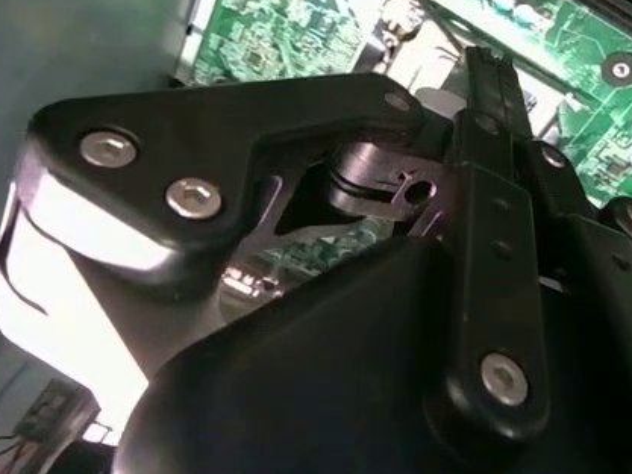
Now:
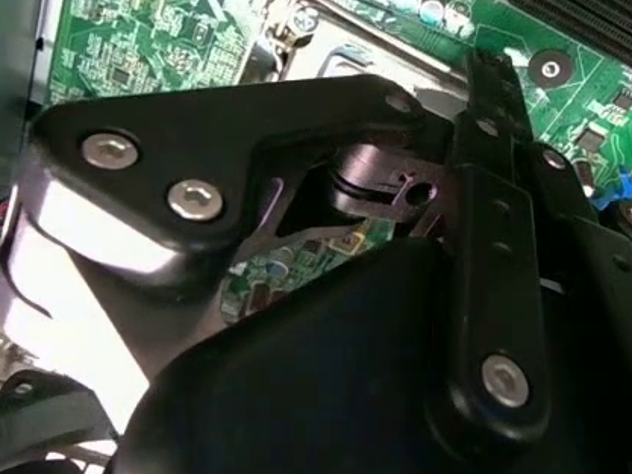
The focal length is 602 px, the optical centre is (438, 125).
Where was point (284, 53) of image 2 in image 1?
[392, 46]
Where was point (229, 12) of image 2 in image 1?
[352, 9]
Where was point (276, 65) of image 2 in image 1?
[384, 56]
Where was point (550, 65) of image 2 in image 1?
[621, 67]
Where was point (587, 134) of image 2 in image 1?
out of view
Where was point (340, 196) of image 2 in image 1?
on the gripper
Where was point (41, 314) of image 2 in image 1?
on the gripper
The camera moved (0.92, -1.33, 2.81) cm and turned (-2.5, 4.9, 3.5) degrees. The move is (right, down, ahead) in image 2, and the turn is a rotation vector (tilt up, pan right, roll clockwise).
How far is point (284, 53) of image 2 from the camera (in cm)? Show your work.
In image 1: (392, 46)
Lens distortion: small
With the camera's turn undone = (392, 46) rotated by (2.5, -4.9, -3.5) degrees = (334, 23)
Disparity in x = 334 - 284 = 50 px
Pixels from centre = 334 - 438 = -104 px
Depth = (focal length × move right - pixels from centre × move ahead) / disparity = (602 × 0.92 - (-104) × 2.81) / 50 = (553.84 - (-292.24)) / 50 = 846.08 / 50 = 16.9 cm
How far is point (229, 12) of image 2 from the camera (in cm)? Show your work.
In image 1: (352, 9)
Lens distortion: small
With the camera's turn undone = (352, 9) rotated by (2.5, -4.9, -3.5) degrees = (290, -13)
Disparity in x = 290 - 229 = 61 px
Pixels from centre = 290 - 438 = -148 px
Depth = (focal length × move right - pixels from centre × move ahead) / disparity = (602 × 0.92 - (-148) × 2.81) / 61 = (553.84 - (-415.88)) / 61 = 969.72 / 61 = 15.9 cm
